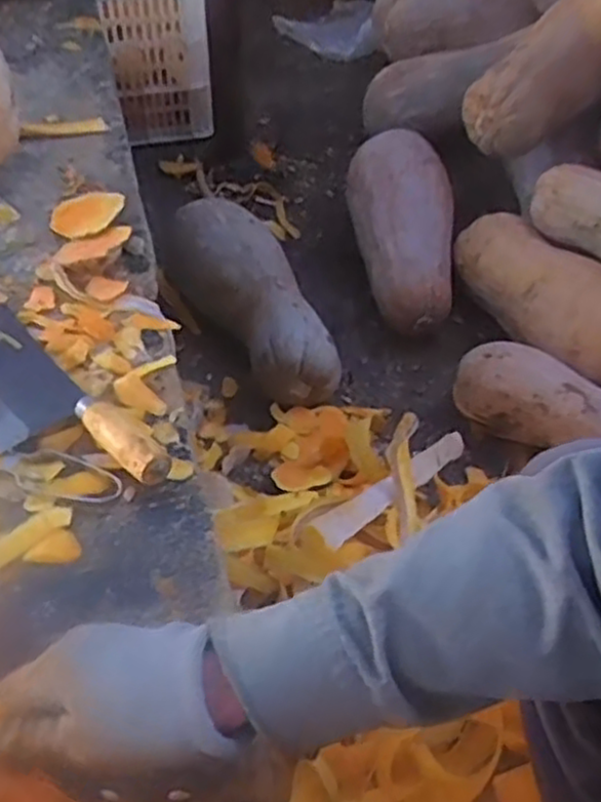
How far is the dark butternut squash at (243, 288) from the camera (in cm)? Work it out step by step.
Opposite edges: (178, 209), (334, 394)
Physical size ≈ 34.1 cm
Size in the image = sqrt((334 - 178)^2 + (394 - 209)^2) = 242 px
Focal length ≈ 750 px
Distance from the camera = focal length * physical size / size in the image = 750 * 34.1 / 242 = 105.7 cm
